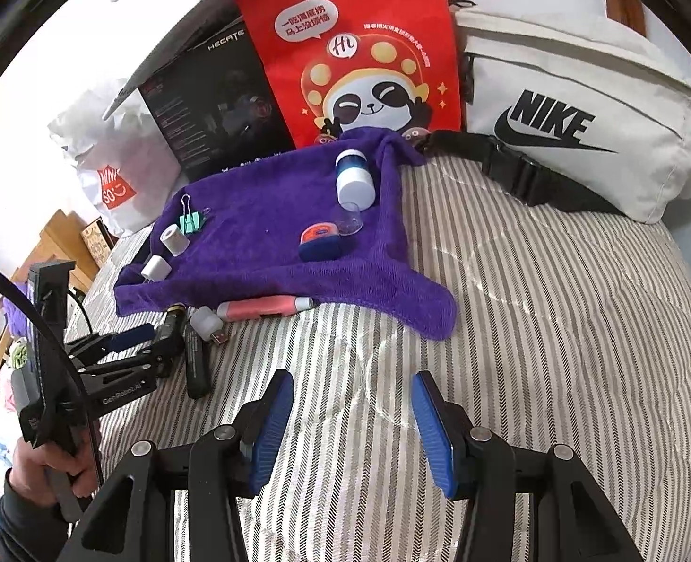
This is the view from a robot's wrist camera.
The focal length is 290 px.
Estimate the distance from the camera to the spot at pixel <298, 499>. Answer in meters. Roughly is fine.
about 0.13 m
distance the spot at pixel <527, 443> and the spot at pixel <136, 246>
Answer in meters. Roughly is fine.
about 0.58 m
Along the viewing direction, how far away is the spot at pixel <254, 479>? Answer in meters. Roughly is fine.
about 0.06 m
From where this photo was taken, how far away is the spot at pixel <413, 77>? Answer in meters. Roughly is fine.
about 0.27 m
